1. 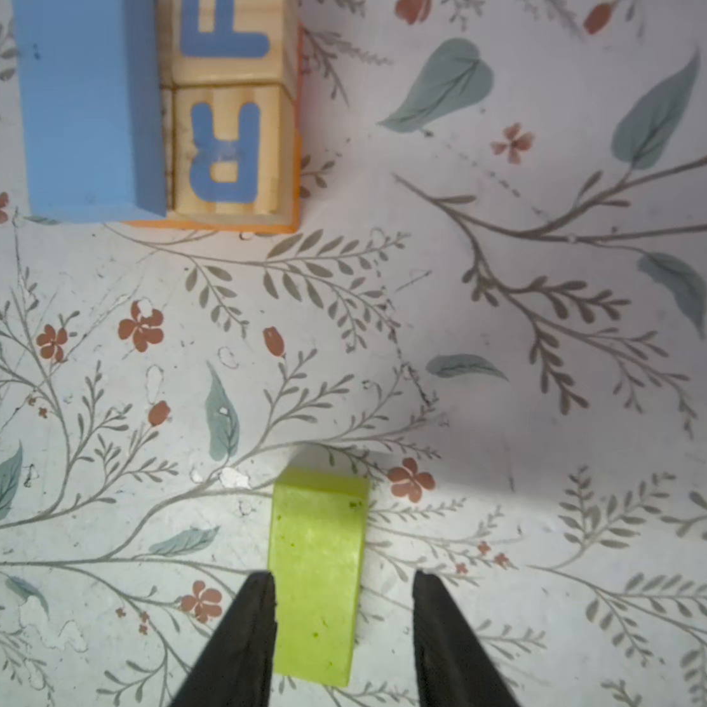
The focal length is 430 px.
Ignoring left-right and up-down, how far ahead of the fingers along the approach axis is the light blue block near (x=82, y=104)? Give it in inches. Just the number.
2.0
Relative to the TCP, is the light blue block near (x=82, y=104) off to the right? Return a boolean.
False
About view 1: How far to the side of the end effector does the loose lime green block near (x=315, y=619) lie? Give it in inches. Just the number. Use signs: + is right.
-0.3
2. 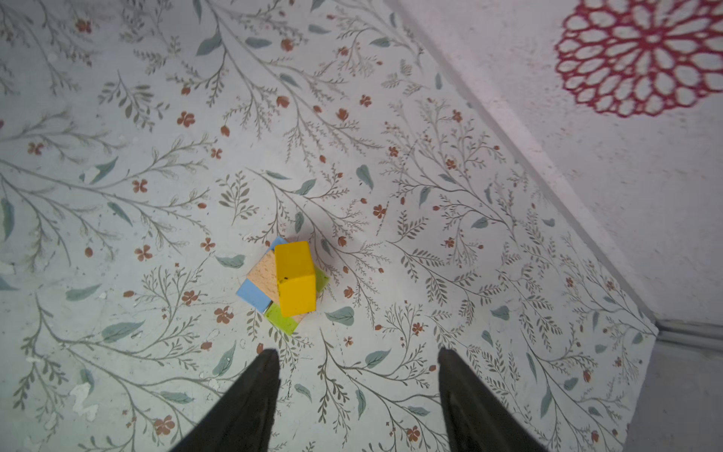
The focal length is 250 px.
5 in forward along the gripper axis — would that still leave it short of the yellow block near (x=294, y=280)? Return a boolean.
False
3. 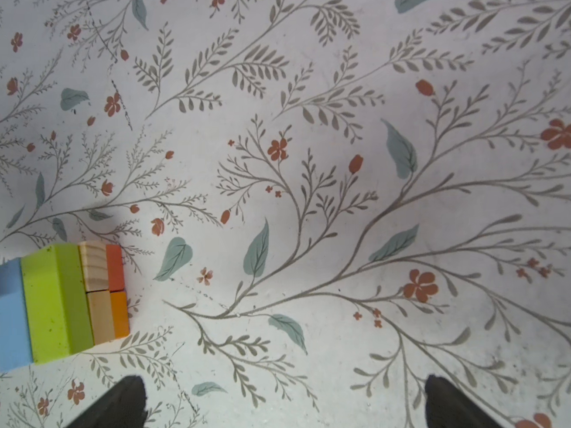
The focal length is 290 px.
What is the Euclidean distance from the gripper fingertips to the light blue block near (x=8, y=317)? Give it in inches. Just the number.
7.3
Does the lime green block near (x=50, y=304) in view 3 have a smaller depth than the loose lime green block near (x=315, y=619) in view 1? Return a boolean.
False
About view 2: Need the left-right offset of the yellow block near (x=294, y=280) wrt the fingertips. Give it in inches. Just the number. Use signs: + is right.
-1.9
